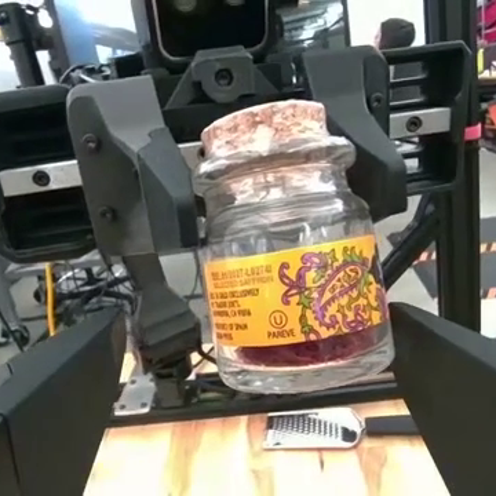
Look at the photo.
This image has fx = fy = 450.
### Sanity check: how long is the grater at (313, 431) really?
~0.118 metres.

